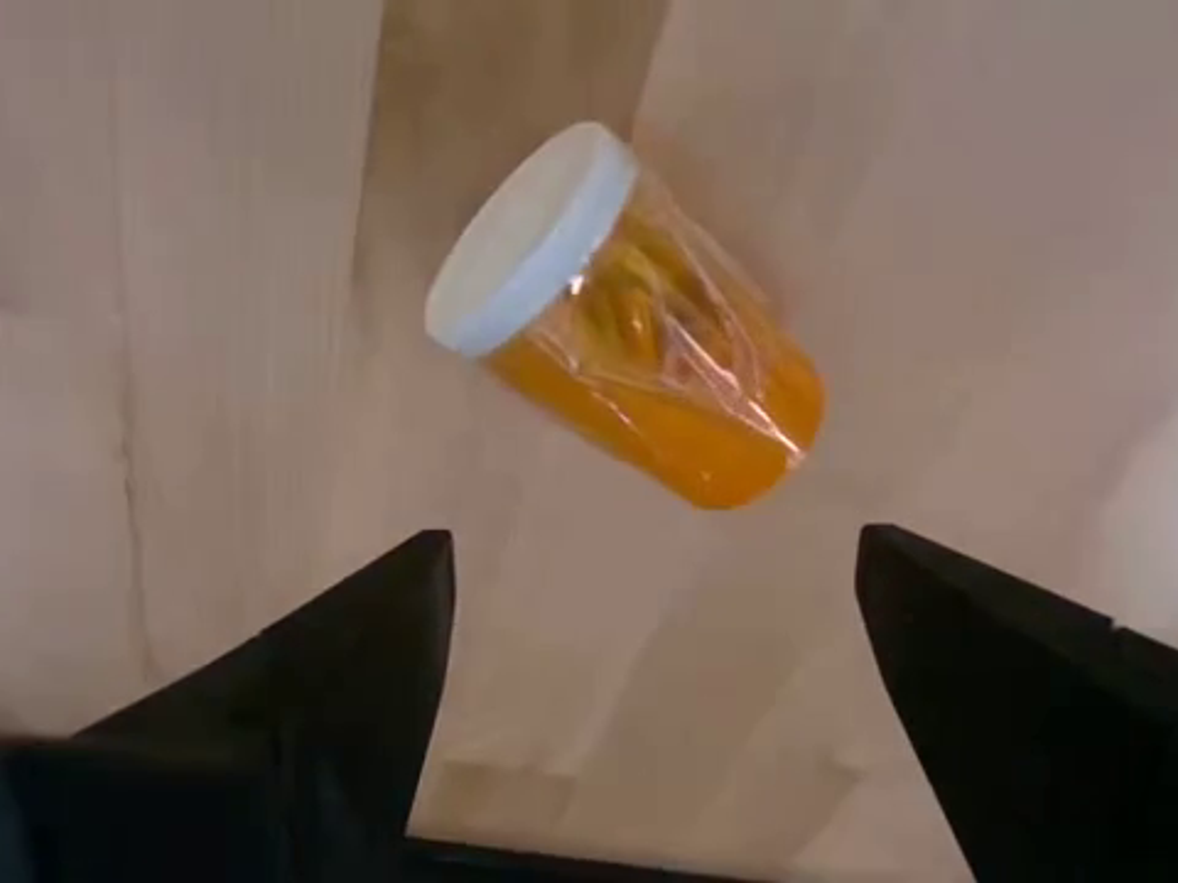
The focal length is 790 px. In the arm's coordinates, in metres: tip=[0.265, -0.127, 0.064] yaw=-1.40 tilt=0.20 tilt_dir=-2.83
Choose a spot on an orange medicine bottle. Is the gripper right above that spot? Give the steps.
Orange medicine bottle: pixel (629, 320)
Spot straight below the gripper: (629, 447)
Offset right in the picture ≈ -0.001 m
Offset up in the picture ≈ 0.025 m
Picture right, in the arm's axes = (cos(yaw), sin(yaw)) = (cos(-1.40), sin(-1.40)) = (0.170, -0.985)
Picture up, in the arm's axes = (-sin(yaw), cos(yaw)) = (0.985, 0.170)
Move = offset right × picture right + offset up × picture up = -0.001 × (0.170, -0.985) + 0.025 × (0.985, 0.170) = (0.024, 0.005) m
Target = tip + move = (0.265, -0.127) + (0.024, 0.005) = (0.289, -0.122) m
Length of the move = √(0.024² + 0.005²) = 0.025 m
Lined up (within 0.02 m)? 0.025 ≥ 0.02, so no
